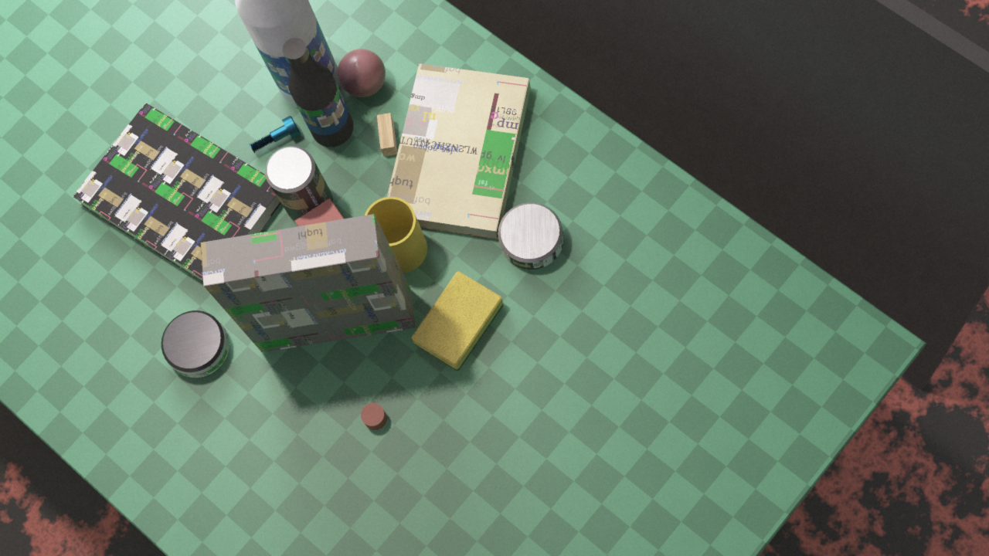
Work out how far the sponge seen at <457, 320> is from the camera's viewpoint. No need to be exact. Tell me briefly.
Around 1.9 m.

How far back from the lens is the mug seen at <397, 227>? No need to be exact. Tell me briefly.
Roughly 2.0 m from the viewpoint.

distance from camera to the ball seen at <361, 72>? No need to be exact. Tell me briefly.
Depth: 2.0 m.

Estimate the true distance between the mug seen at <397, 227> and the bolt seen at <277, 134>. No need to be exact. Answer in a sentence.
My estimate is 0.2 m.

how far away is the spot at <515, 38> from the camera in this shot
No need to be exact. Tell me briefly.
Around 2.5 m.

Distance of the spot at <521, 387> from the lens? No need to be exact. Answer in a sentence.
It's 1.9 m away.

